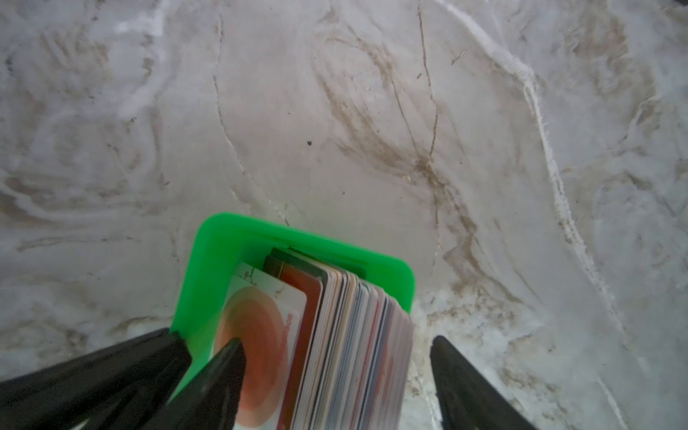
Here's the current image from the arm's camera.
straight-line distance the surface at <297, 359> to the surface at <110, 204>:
13.1cm
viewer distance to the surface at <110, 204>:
13.1cm
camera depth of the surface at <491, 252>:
15.8cm
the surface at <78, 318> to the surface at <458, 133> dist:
24.0cm
